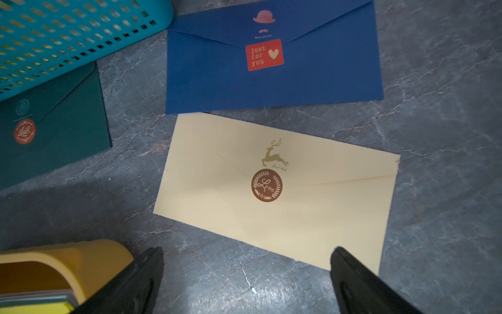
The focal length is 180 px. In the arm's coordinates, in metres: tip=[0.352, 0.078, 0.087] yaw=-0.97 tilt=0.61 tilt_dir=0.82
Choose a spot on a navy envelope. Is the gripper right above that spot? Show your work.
Navy envelope: pixel (272, 84)
Where the gripper would land: (259, 222)
Offset right in the picture: about 0.014 m
Offset up in the picture: about 0.130 m
Picture right, in the arm's axes = (cos(yaw), sin(yaw)) = (cos(-0.97), sin(-0.97)) = (0.565, -0.825)
Picture up, in the arm's axes = (-sin(yaw), cos(yaw)) = (0.825, 0.565)
Move = offset right * picture right + offset up * picture up = 0.014 * (0.565, -0.825) + 0.130 * (0.825, 0.565) = (0.115, 0.062) m
Target = tip + move = (0.352, 0.078) + (0.115, 0.062) = (0.467, 0.140) m
Distance to move = sqrt(0.115^2 + 0.062^2) = 0.131 m
Lined up (within 0.02 m)? 0.131 >= 0.02, so no
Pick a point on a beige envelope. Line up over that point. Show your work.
Beige envelope: pixel (272, 217)
Where the gripper would land: (259, 222)
Offset right in the picture: about 0.012 m
Offset up in the picture: about 0.005 m
Picture right, in the arm's axes = (cos(yaw), sin(yaw)) = (cos(-0.97), sin(-0.97)) = (0.565, -0.825)
Picture up, in the arm's axes = (-sin(yaw), cos(yaw)) = (0.825, 0.565)
Move = offset right * picture right + offset up * picture up = 0.012 * (0.565, -0.825) + 0.005 * (0.825, 0.565) = (0.011, -0.007) m
Target = tip + move = (0.352, 0.078) + (0.011, -0.007) = (0.363, 0.071) m
Distance to move = sqrt(0.011^2 + (-0.007)^2) = 0.013 m
Already lined up (within 0.02 m)? 0.013 < 0.02, so yes
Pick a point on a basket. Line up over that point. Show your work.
Basket: pixel (53, 41)
Where the gripper would land: (259, 222)
Offset right in the picture: about -0.189 m
Offset up in the picture: about 0.159 m
Picture right, in the arm's axes = (cos(yaw), sin(yaw)) = (cos(-0.97), sin(-0.97)) = (0.565, -0.825)
Picture up, in the arm's axes = (-sin(yaw), cos(yaw)) = (0.825, 0.565)
Move = offset right * picture right + offset up * picture up = -0.189 * (0.565, -0.825) + 0.159 * (0.825, 0.565) = (0.024, 0.246) m
Target = tip + move = (0.352, 0.078) + (0.024, 0.246) = (0.376, 0.324) m
Distance to move = sqrt(0.024^2 + 0.246^2) = 0.247 m
Already lined up (within 0.02 m)? 0.247 >= 0.02, so no
